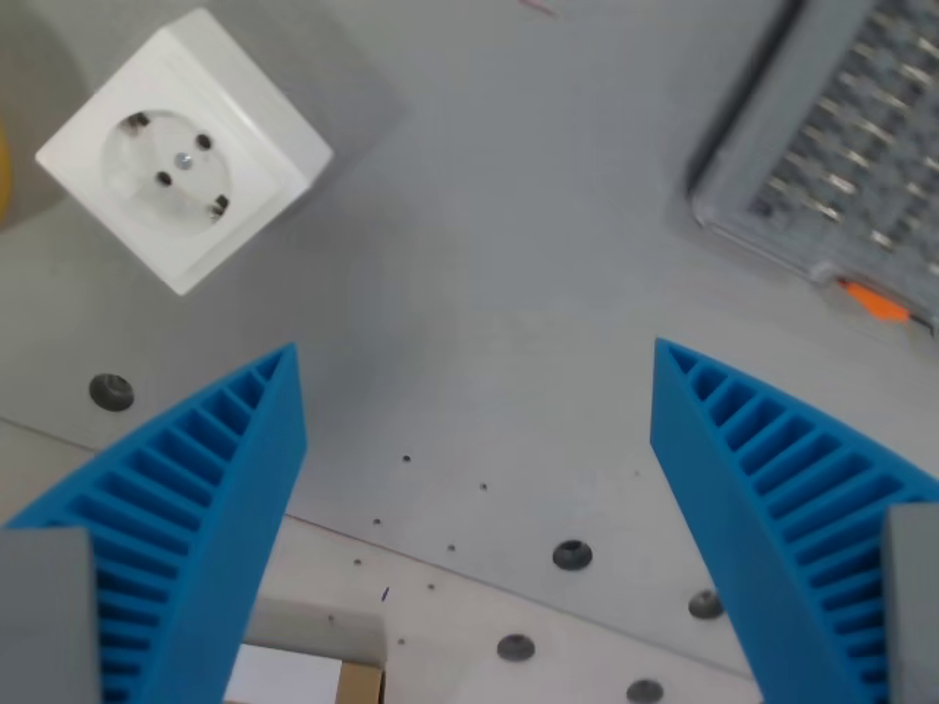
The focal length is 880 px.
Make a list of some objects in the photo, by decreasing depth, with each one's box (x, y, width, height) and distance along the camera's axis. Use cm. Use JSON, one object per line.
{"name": "gray plastic bit case", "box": [691, 0, 248, 326], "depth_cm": 29.7}
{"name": "white power socket", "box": [37, 9, 296, 286], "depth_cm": 28.9}

